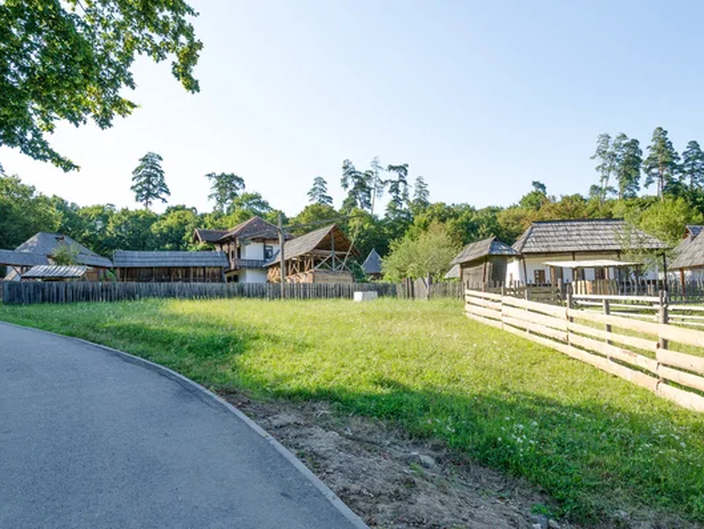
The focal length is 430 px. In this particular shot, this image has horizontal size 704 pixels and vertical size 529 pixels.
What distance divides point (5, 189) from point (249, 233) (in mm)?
32492

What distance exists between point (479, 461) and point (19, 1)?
426 inches

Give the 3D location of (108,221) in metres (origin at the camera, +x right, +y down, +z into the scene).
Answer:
(-37.13, -6.48, 65.99)

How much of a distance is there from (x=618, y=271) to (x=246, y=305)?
29.1m

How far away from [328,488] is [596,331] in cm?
728

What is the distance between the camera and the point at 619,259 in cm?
3164

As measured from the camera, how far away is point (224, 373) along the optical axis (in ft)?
26.1

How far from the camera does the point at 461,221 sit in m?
64.4

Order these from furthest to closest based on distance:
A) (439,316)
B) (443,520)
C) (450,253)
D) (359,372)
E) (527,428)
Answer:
(450,253), (439,316), (359,372), (527,428), (443,520)

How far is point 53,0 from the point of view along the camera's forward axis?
8.18m

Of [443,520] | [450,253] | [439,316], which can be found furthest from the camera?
[450,253]

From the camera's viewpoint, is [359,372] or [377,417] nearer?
[377,417]

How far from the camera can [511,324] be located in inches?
512

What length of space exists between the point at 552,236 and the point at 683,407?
1150 inches

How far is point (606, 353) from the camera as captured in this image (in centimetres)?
846

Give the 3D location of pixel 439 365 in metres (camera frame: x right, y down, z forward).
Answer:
(1.68, 1.93, 8.21)

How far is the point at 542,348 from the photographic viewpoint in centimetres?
1036

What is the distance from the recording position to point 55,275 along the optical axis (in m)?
30.9

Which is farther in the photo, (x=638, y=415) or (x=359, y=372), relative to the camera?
(x=359, y=372)

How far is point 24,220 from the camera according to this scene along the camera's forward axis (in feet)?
166

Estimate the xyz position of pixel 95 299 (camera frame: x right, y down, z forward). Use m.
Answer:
(-14.86, 2.01, 25.04)

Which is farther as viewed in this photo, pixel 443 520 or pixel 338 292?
pixel 338 292

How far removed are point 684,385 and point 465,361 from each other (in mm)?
3550
